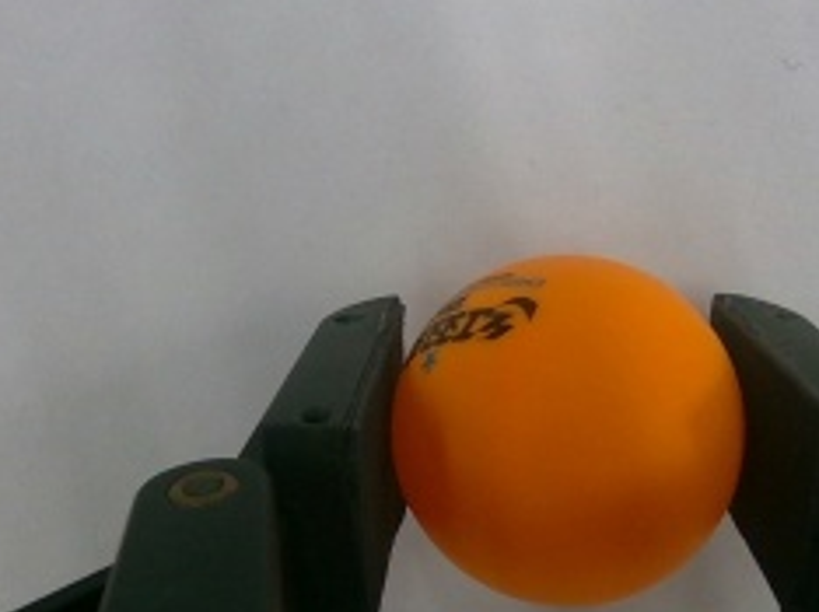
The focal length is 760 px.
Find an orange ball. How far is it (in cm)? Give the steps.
Position in the image: (568, 396)
Opposite edges: (567, 257), (567, 603)
Size in pixels = 603 - 257 = 346 px
Real size ≈ 3.7 cm
Distance from the camera = focal length × real size / size in pixels = 760 × 3.7 / 346 = 8.1 cm
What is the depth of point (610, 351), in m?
0.076
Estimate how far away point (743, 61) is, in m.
0.104
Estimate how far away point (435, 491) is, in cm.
8.0
